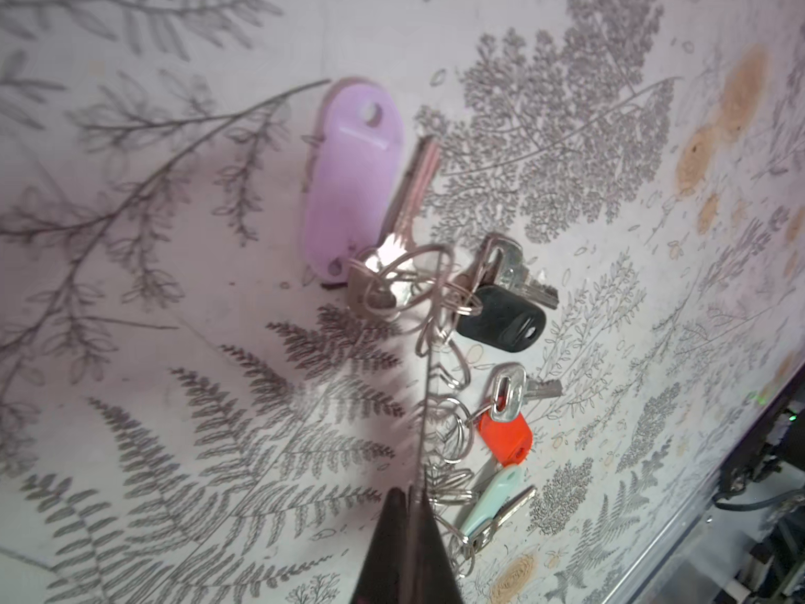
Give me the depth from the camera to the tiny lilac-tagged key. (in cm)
9.7 cm from the camera.
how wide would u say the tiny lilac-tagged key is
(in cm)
It measures about 2.3 cm.
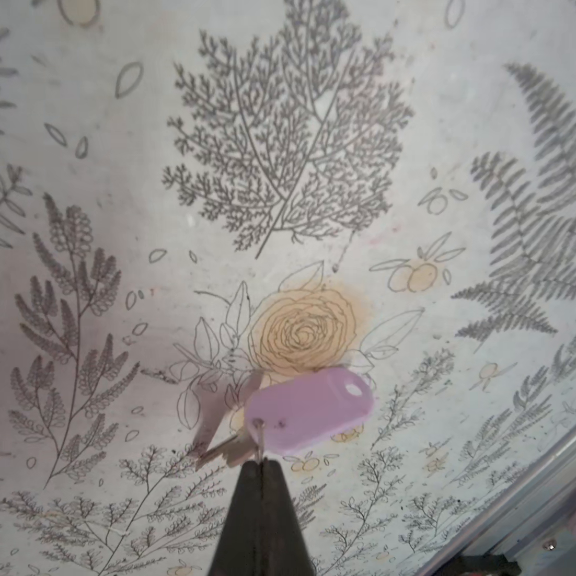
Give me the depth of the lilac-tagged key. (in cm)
12.2 cm from the camera.
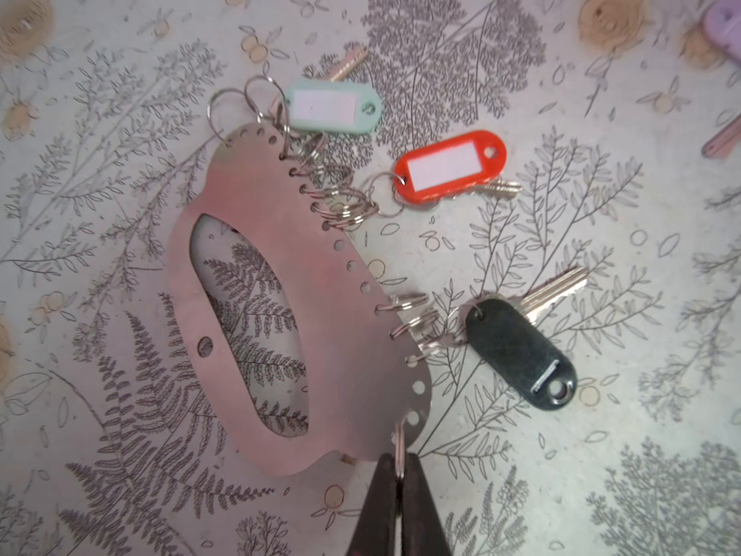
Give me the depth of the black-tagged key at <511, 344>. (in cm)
12.0 cm from the camera.
